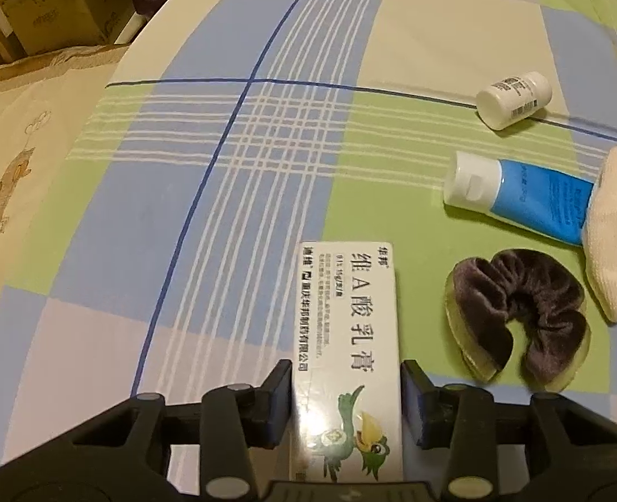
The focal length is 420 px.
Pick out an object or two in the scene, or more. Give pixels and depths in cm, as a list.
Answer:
- white cap (474, 182): 18.2 cm
- white ointment carton (347, 344): 14.3 cm
- small white bottle (514, 97): 21.1 cm
- dark velvet scrunchie (518, 314): 15.7 cm

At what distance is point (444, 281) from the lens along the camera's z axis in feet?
0.611

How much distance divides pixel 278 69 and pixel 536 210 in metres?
0.193

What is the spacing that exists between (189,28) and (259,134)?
0.526 ft

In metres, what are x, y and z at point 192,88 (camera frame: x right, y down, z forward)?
(-0.084, -0.115, 0.271)

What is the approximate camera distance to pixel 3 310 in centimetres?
20.4

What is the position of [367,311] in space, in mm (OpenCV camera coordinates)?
(21, 22, 149)

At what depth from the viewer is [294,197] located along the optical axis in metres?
0.217

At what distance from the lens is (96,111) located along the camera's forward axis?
0.276 metres

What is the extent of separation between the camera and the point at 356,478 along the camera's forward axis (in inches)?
4.70

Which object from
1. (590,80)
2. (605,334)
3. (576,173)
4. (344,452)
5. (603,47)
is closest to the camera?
(344,452)

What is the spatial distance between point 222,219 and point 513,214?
0.148m

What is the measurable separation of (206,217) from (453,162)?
13.0 centimetres

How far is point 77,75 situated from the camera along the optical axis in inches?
30.68

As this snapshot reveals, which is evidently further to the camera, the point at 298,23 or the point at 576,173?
the point at 298,23

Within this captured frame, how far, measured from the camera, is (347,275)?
157mm

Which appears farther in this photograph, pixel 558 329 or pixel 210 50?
pixel 210 50

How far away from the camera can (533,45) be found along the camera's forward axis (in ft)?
0.880
